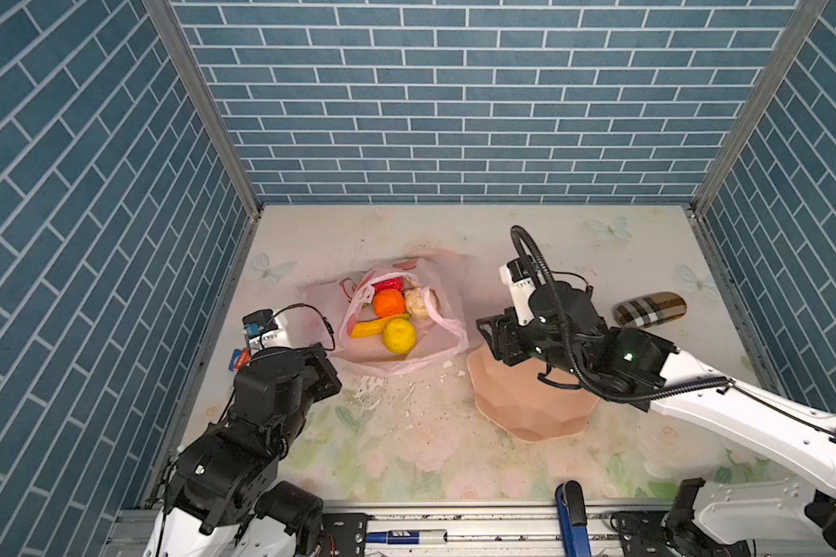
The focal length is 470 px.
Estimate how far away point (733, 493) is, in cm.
60.2
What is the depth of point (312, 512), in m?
0.66
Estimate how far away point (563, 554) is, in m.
0.74
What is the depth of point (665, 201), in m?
1.28
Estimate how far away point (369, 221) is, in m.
1.22
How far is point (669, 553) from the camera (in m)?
0.74
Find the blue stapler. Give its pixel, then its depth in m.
(572, 499), 0.751 m
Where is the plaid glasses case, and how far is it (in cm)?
(649, 309), 99.2 cm
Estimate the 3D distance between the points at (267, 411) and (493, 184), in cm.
85.0
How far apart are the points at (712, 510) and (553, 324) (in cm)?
34.5
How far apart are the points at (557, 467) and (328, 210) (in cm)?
81.5
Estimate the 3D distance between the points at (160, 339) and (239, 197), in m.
0.45
